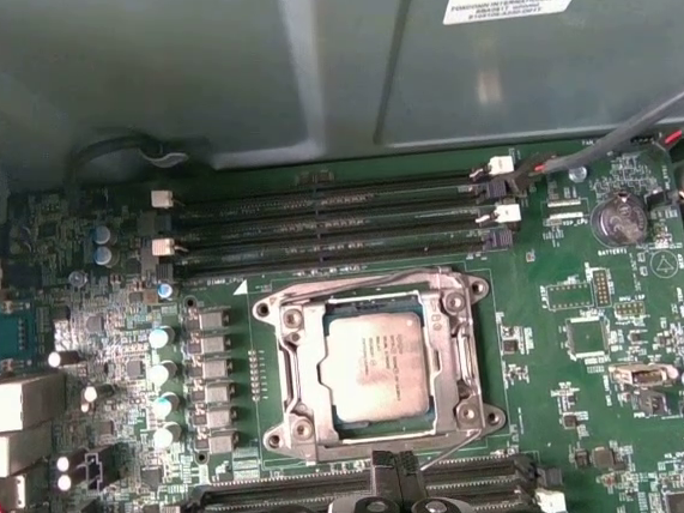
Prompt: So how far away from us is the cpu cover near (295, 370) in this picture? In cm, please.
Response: 20.0 cm

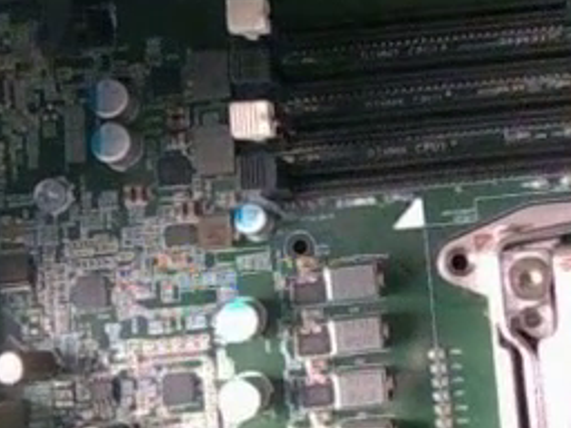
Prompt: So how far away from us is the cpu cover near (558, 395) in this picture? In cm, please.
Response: 16.5 cm

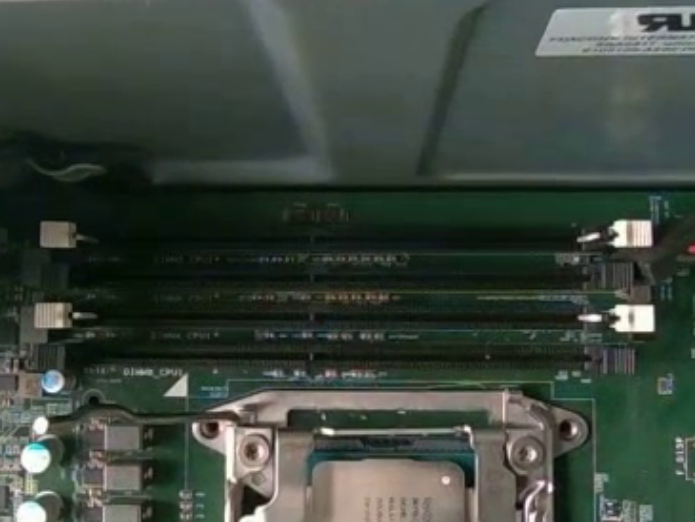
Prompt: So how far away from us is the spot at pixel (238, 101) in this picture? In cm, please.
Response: 14.1 cm

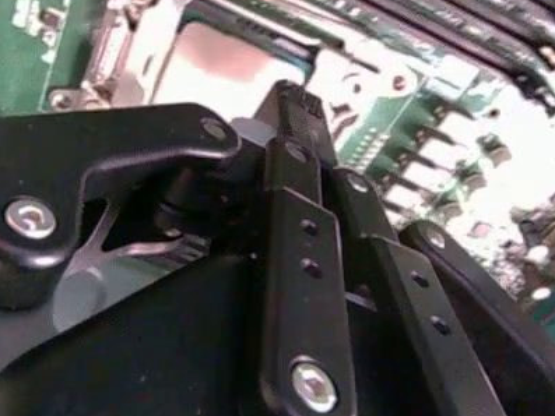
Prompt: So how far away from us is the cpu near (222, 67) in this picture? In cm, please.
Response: 16.1 cm

